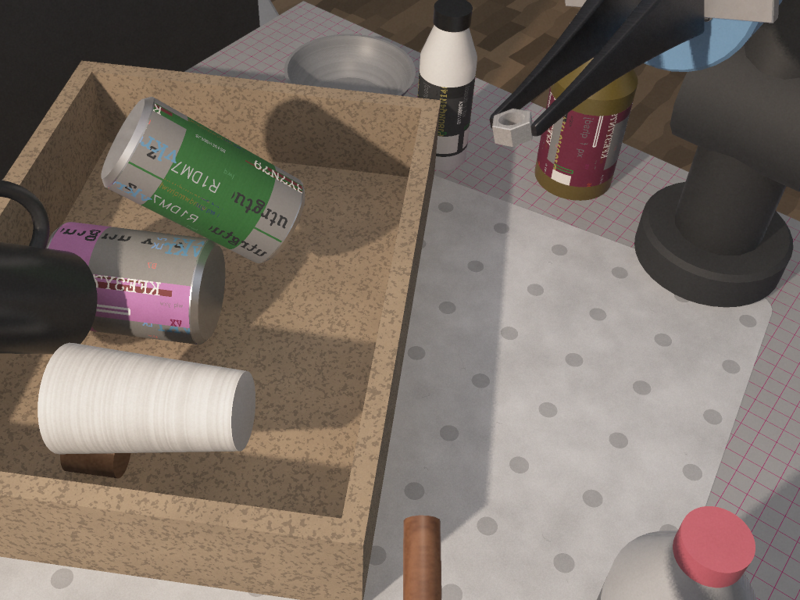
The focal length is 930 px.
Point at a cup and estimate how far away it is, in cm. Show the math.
Location: (141, 404)
Opposite edges: (38, 398), (255, 398)
Size in the image = 255 - 38 = 217 px
Real size ~ 11.9 cm
Distance = focal length * real size / size in the image = 930 * 11.9 / 217 = 51.0 cm
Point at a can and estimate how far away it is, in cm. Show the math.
Location: (203, 181)
Opposite edges: (116, 136), (296, 226)
Size in the image = sqrt((296 - 116)**2 + (226 - 136)**2) = 201 px
Real size ~ 13.0 cm
Distance = focal length * real size / size in the image = 930 * 13.0 / 201 = 60.1 cm
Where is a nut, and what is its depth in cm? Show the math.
Location: (512, 127)
Opposite edges: (492, 127), (530, 127)
Size in the image = 530 - 492 = 38 px
Real size ~ 1.3 cm
Distance = focal length * real size / size in the image = 930 * 1.3 / 38 = 31.8 cm
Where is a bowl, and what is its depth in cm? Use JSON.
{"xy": [351, 65], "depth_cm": 89.7}
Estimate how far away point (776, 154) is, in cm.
60.9
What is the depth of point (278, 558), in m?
0.506
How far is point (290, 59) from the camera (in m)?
0.859
